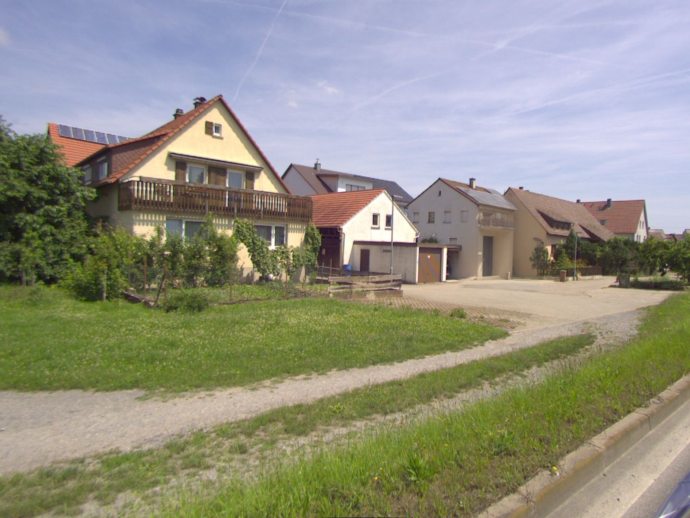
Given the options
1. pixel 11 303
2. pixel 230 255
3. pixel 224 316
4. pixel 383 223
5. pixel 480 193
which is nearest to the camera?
pixel 224 316

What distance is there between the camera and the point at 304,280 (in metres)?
22.7

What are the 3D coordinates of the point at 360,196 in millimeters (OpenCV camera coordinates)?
(1248, -4710, 33481)

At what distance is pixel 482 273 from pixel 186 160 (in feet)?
93.8

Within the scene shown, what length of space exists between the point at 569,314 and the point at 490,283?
15484 mm

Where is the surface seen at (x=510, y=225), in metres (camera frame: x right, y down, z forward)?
(18.09, -3.57, 45.90)

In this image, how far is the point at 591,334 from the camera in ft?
32.7

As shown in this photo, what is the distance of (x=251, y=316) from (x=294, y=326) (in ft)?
5.46

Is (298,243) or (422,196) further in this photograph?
(422,196)

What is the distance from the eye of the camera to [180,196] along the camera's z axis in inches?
750

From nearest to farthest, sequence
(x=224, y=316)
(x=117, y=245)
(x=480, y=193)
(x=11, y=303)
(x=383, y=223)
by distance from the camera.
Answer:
(x=224, y=316)
(x=11, y=303)
(x=117, y=245)
(x=383, y=223)
(x=480, y=193)

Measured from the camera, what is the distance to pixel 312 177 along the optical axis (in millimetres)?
46745

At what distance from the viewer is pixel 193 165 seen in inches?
856

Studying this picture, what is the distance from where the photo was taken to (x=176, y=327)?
30.5 feet

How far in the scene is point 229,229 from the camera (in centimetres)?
2087

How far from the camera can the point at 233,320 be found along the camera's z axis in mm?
10161

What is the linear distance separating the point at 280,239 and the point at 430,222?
2562 cm

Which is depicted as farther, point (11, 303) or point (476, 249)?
point (476, 249)

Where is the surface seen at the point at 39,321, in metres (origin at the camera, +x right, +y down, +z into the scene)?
(-6.75, 1.32, 9.78)

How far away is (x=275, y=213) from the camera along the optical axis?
22.3m

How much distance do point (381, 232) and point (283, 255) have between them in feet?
41.6

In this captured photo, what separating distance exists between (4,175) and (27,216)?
1853mm
